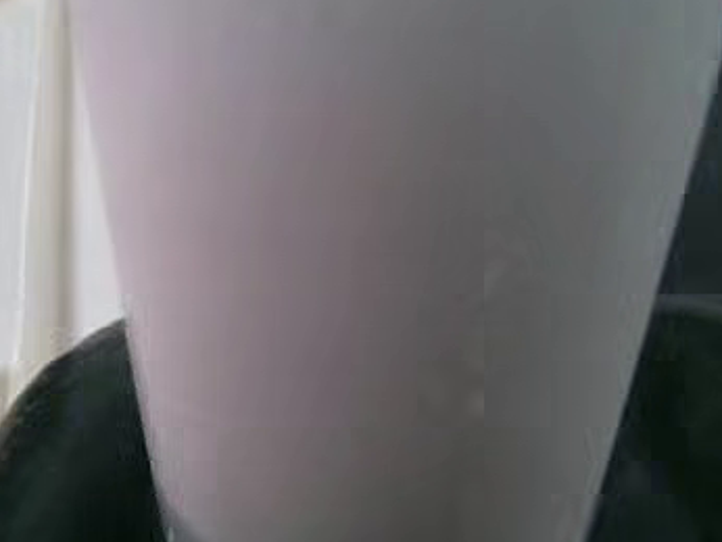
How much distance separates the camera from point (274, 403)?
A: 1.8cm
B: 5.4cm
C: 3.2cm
B
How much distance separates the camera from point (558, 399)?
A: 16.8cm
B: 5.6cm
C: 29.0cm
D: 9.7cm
B
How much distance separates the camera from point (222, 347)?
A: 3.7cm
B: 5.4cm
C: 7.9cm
B
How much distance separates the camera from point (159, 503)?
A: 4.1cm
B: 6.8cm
B
